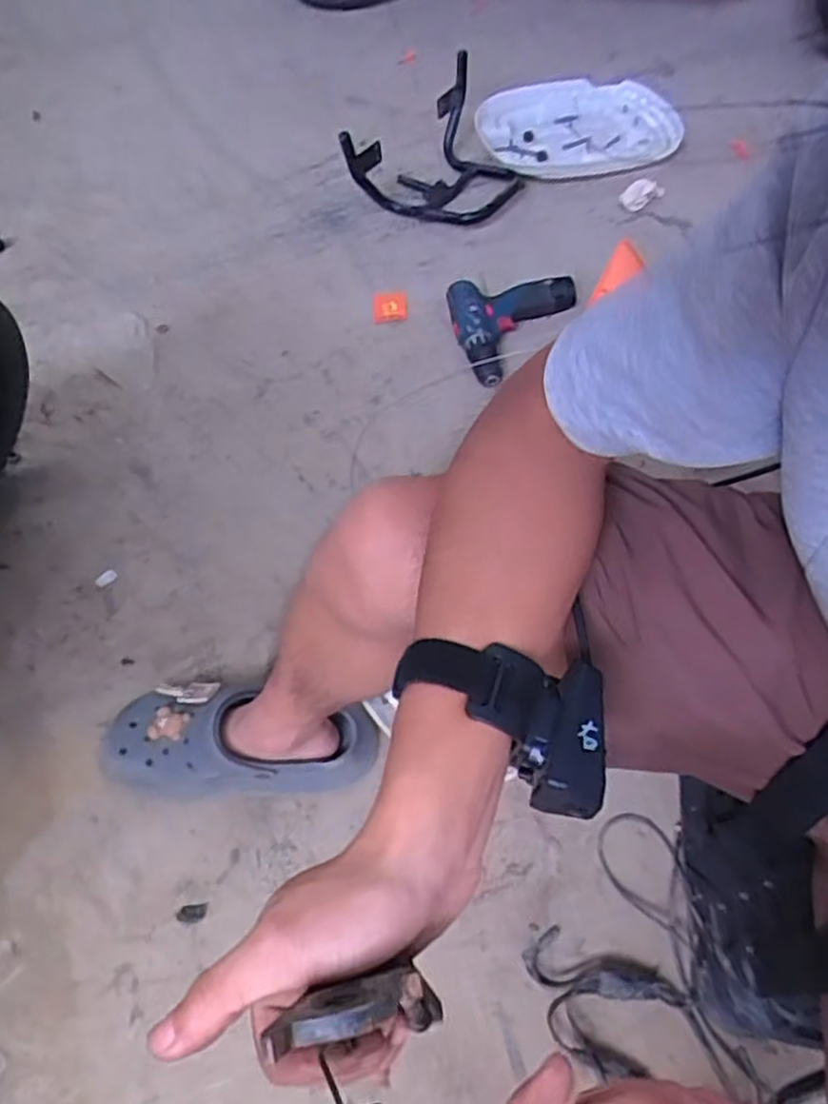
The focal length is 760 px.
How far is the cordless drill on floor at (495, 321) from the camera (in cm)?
114.1
